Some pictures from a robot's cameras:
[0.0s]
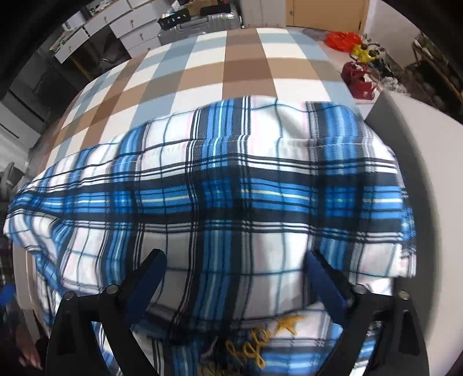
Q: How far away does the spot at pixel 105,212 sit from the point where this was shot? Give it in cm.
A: 13.4 centimeters
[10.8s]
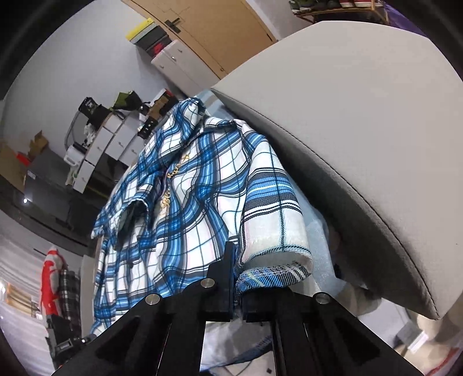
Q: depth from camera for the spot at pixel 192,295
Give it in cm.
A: 7.1 centimeters
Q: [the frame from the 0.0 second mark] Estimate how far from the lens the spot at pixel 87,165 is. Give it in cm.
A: 14.8 centimeters
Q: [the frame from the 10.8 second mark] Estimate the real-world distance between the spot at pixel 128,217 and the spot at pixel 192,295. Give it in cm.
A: 31.8 centimeters
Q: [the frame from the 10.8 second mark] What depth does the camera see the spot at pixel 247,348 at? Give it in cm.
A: 10.5 centimeters
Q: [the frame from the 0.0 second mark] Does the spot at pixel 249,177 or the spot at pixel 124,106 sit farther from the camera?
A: the spot at pixel 124,106
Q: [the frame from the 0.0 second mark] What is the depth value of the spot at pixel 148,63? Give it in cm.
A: 25.2 centimeters
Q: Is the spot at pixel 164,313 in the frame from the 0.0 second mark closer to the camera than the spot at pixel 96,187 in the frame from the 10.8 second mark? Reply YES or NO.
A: YES
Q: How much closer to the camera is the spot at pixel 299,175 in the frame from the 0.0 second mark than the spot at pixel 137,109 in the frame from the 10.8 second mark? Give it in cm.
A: 123.7 centimeters
